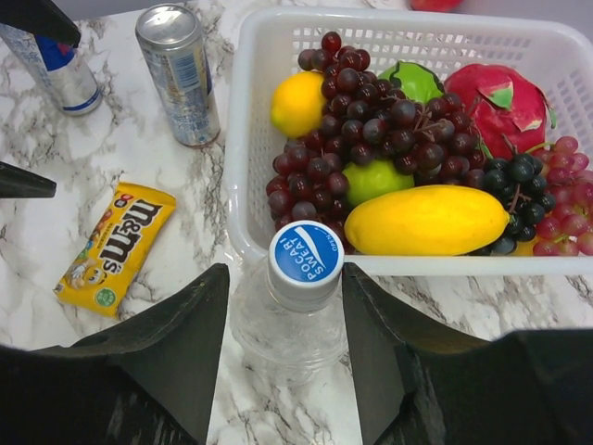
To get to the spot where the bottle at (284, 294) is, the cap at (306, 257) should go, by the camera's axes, 0.008 meters left, 0.014 meters down and 0.003 meters forward.
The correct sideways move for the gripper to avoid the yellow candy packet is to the right.
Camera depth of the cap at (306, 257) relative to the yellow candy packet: closer.
